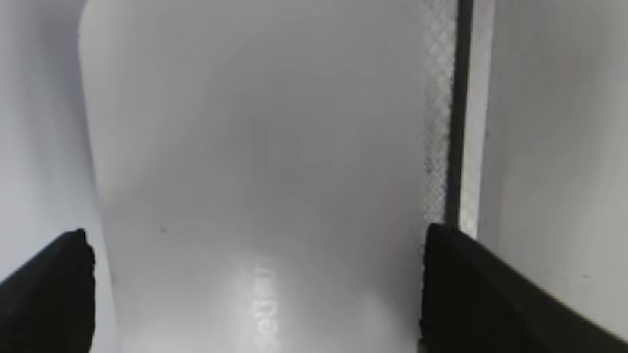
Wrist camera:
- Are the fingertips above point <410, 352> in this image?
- Yes.
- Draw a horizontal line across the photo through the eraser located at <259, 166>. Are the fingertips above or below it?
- The fingertips appear below the eraser located at <259, 166> in the photo.
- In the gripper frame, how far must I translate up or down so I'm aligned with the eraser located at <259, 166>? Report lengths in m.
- About 0.023 m up.
